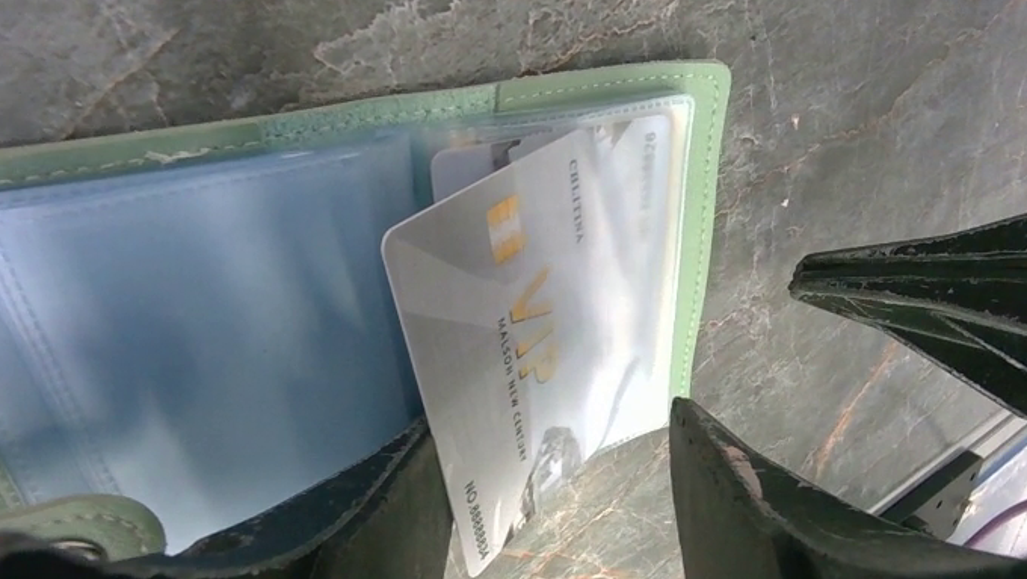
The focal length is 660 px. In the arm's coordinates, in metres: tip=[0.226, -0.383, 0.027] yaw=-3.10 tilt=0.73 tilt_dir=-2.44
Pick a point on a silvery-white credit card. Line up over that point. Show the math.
Silvery-white credit card: pixel (512, 263)
Going straight down, the gripper lands at: (543, 401)
Gap right in the image ≈ -0.007 m
Gap up in the image ≈ 0.036 m
Image right, in the arm's axes = (cos(yaw), sin(yaw)) = (cos(-3.10), sin(-3.10)) = (-0.999, -0.042)
Image up, in the arm's axes = (-sin(yaw), cos(yaw)) = (0.042, -0.999)
Move = gap right * image right + gap up * image up = -0.007 * (-0.999, -0.042) + 0.036 * (0.042, -0.999) = (0.009, -0.036) m
New position = tip + move = (0.226, -0.383) + (0.009, -0.036) = (0.235, -0.419) m
Length of the move = sqrt(0.009^2 + (-0.036)^2) = 0.037 m
Lined up before moving (within 0.02 m)? 0.037 >= 0.02, so no
